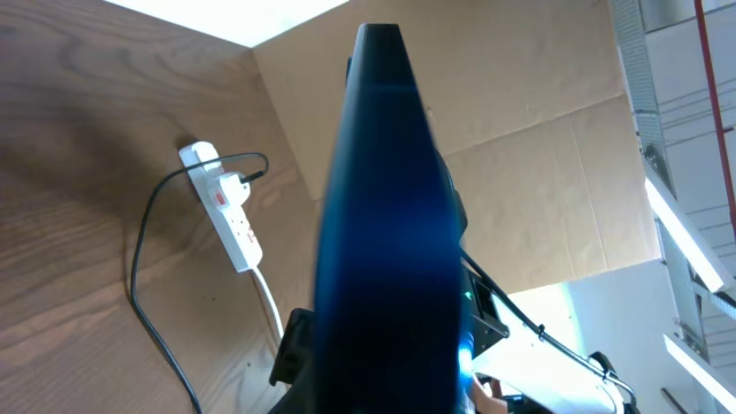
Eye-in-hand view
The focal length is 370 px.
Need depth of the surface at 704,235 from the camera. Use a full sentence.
Measured from the camera, the surface at 704,235 is 325.1 centimeters away.
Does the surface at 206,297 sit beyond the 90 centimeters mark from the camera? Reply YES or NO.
NO
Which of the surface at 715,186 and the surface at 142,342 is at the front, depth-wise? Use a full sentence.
Between the surface at 142,342 and the surface at 715,186, the nearer to the camera turns out to be the surface at 142,342.
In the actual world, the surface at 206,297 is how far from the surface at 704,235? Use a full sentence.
A string stretched from the surface at 206,297 to the surface at 704,235 would measure 418.8 centimeters.
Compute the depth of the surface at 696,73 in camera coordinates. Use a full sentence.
In camera coordinates, the surface at 696,73 has a depth of 295.5 centimeters.
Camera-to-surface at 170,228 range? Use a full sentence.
The scene depth at the surface at 170,228 is 47.2 centimeters.
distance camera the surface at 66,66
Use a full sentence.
The distance from the camera to the surface at 66,66 comes out to 39.8 centimeters.
